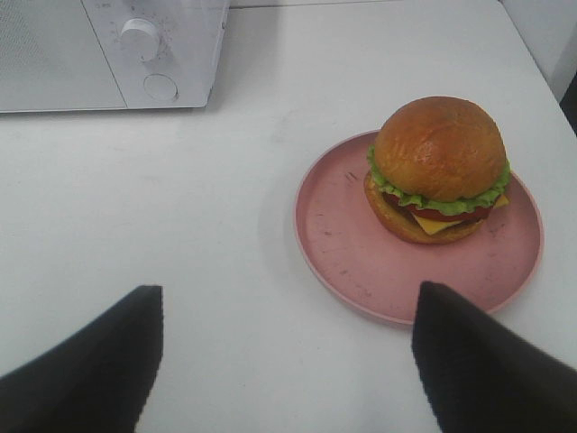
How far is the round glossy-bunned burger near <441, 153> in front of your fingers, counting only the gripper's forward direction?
216 mm
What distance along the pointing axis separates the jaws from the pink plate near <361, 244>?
253 mm
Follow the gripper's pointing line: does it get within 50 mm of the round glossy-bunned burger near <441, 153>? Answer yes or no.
no
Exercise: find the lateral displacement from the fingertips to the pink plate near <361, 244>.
right 69 mm
